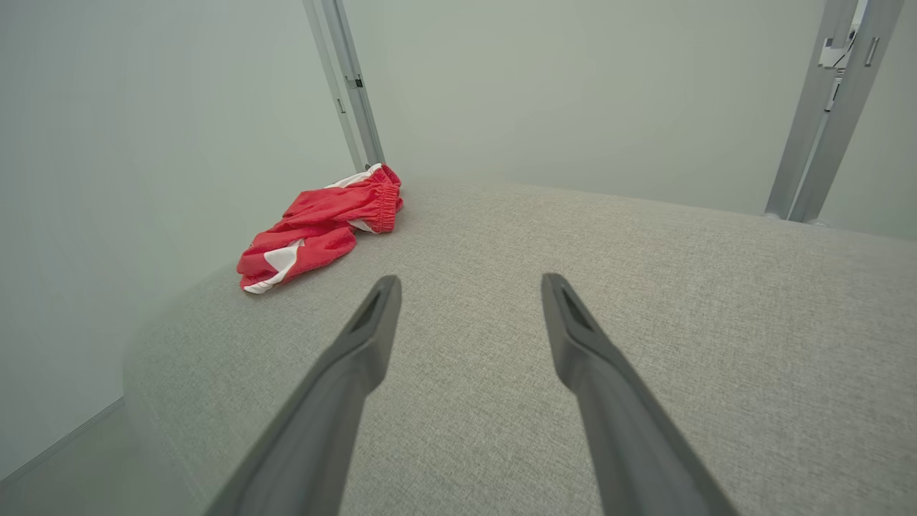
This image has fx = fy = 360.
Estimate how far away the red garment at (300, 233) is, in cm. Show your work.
Actual span ≈ 19.1 cm
Opposite edges: (239, 260), (399, 191)
Span in pixels = √((399 − 239)² + (260 − 191)²) = 174 px
Distance from the camera = focal length × actual span / span in pixels = 360 × 19.1 / 174 = 39.5 cm
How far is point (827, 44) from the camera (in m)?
0.445
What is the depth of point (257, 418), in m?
0.255
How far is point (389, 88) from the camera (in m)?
0.952
